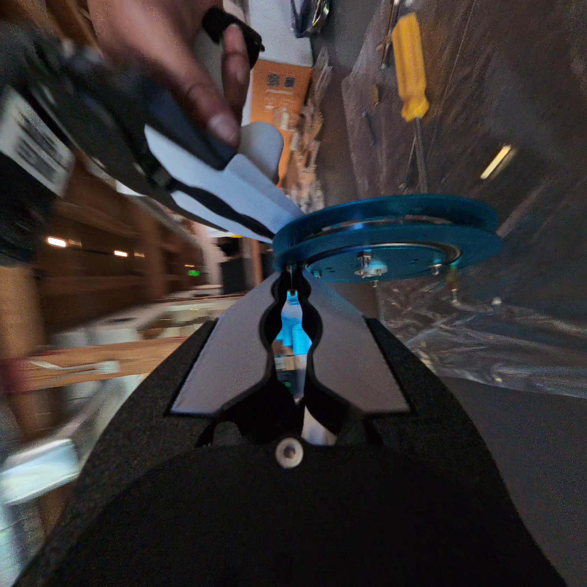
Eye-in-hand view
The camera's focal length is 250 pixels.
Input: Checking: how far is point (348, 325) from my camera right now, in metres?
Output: The depth is 0.092 m.
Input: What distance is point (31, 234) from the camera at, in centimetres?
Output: Looks like 12.8 cm.
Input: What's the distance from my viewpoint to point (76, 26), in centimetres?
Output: Somewhere near 414.0 cm.
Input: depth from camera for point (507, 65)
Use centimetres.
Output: Looks like 12.8 cm.
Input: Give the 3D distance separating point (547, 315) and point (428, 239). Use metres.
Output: Around 0.075 m.
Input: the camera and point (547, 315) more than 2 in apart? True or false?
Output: True
